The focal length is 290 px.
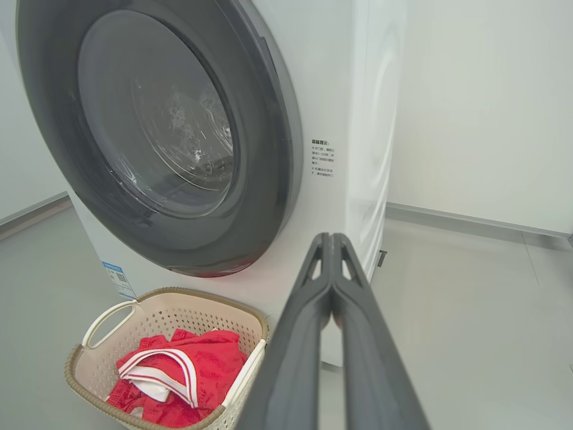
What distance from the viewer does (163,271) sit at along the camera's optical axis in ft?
1.989

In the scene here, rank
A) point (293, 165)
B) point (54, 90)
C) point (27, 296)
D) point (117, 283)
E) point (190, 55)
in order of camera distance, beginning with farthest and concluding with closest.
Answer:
point (27, 296) → point (117, 283) → point (54, 90) → point (190, 55) → point (293, 165)

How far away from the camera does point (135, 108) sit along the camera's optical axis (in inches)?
20.96

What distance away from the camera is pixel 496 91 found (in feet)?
2.281

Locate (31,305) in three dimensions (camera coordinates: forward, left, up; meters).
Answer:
(0.811, 0.676, -0.241)

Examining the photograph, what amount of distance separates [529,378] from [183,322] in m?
0.703

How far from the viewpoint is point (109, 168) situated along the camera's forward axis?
54.7 centimetres

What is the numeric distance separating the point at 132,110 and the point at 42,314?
24.09 inches

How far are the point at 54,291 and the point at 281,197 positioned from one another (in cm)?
83.6

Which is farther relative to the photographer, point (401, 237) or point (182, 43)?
point (401, 237)

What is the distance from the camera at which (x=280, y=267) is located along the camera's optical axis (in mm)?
471

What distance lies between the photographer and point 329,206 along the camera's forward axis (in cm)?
38.5

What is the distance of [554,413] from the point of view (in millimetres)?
430

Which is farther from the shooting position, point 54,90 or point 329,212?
point 54,90

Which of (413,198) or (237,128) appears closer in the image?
(237,128)

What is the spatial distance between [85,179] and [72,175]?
0.024 metres

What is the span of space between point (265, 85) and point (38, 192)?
127.6 cm

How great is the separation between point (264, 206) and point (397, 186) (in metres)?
0.695

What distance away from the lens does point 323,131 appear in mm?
346

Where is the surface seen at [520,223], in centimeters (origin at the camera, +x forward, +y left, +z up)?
(82.8, -72.6, -2.3)

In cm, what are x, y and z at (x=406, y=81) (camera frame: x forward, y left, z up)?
(78.6, -32.4, 36.2)

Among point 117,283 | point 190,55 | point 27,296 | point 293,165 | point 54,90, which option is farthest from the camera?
point 27,296

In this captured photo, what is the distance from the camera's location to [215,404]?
444 mm
